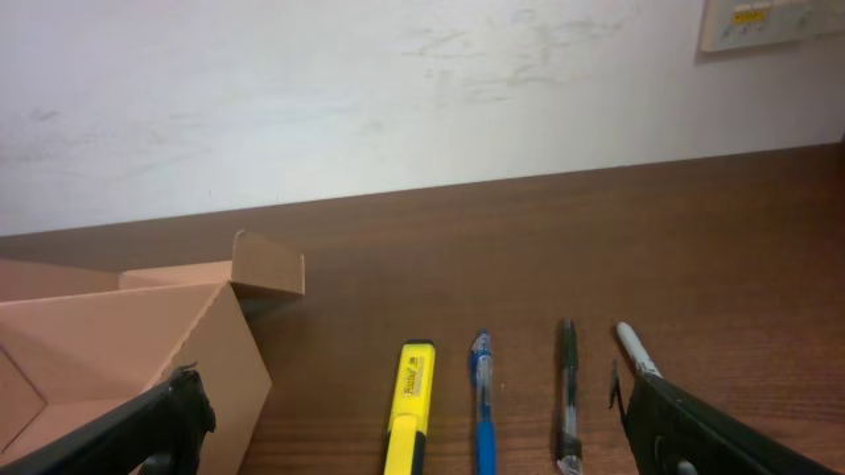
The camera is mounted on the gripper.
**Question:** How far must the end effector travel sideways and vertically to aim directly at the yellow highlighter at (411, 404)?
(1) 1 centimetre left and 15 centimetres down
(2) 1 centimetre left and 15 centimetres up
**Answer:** 1

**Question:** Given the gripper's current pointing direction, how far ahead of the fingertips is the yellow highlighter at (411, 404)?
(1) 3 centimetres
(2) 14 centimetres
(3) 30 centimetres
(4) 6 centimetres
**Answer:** 2

